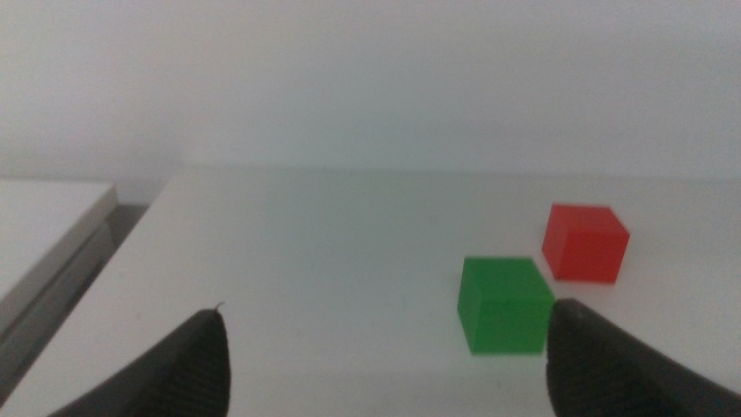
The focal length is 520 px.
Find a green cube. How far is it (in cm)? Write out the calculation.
Pixel: (503, 304)
Opposite edges: (505, 257), (505, 353)
Span in pixels = 353 - 257 = 96 px
Real span: about 6.7 cm
Distance = focal length * real span / span in pixels = 520 * 6.7 / 96 = 36.3 cm
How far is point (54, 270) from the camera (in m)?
0.465
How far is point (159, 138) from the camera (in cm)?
62.4
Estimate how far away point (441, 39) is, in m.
0.576
